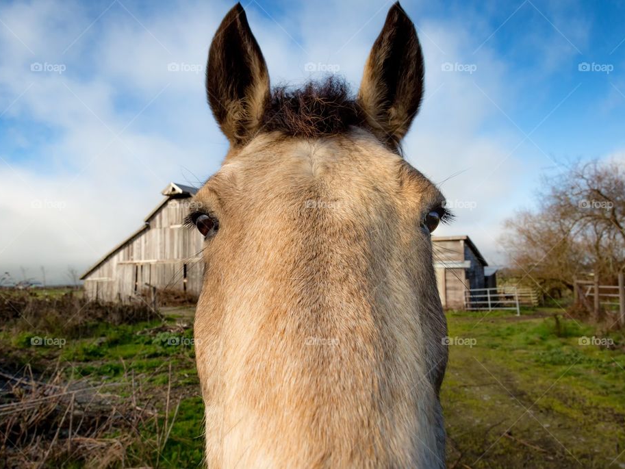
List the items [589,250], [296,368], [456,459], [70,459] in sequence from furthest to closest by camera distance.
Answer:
[589,250]
[456,459]
[70,459]
[296,368]

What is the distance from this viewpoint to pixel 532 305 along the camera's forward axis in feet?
108

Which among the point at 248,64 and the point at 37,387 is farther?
the point at 37,387

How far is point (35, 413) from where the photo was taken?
182 inches

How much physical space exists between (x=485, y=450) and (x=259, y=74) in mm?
6142

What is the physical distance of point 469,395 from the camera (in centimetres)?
772

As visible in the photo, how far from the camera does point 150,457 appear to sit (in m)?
4.48

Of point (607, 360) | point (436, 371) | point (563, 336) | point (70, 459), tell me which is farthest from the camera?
point (563, 336)

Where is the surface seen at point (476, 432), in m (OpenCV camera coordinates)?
(2.79, 3.38, 6.07)

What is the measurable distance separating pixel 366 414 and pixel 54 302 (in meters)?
16.5

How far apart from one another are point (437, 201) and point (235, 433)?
5.91 feet

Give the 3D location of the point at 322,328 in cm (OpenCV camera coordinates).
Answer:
(4, 36, 137)

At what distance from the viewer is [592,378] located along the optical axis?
8734mm

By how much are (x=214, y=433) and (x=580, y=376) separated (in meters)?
10.3

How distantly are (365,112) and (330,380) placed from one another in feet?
7.84

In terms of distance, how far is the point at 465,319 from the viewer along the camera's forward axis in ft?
67.5

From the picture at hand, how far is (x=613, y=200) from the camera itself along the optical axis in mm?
22494

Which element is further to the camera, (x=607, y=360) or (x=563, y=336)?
(x=563, y=336)

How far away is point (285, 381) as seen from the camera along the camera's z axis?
1274mm

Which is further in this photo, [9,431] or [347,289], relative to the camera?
[9,431]

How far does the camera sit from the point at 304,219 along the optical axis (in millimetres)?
1720

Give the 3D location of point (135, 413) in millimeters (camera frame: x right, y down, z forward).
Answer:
(-2517, 2533, 4981)

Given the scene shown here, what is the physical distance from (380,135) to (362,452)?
2509 millimetres
